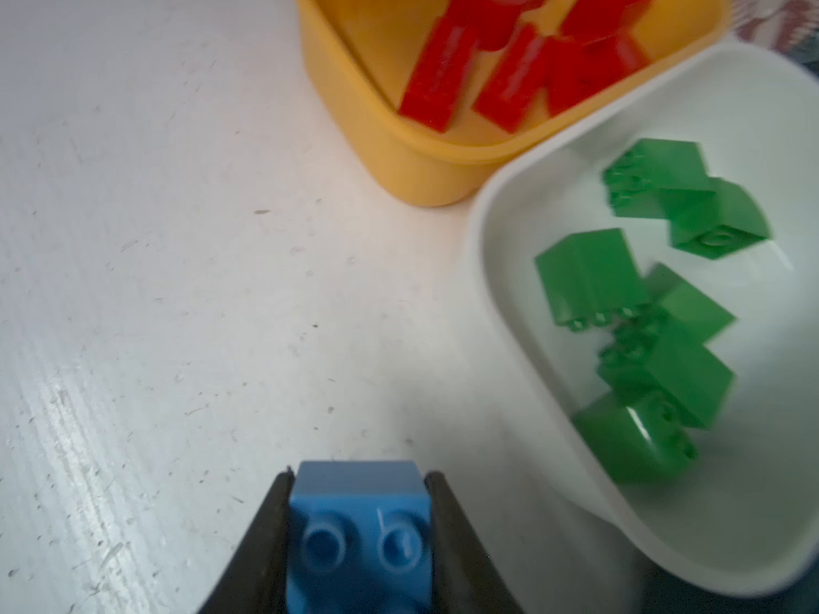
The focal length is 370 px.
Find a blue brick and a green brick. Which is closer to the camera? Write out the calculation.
Blue brick: pixel (359, 523), depth ≈ 7.6 cm
Green brick: pixel (587, 269), depth ≈ 18.3 cm
Compare the depths: 7.6 < 18.3
Answer: blue brick
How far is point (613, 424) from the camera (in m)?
0.174
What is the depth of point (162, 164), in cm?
21.1
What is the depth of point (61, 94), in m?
0.216
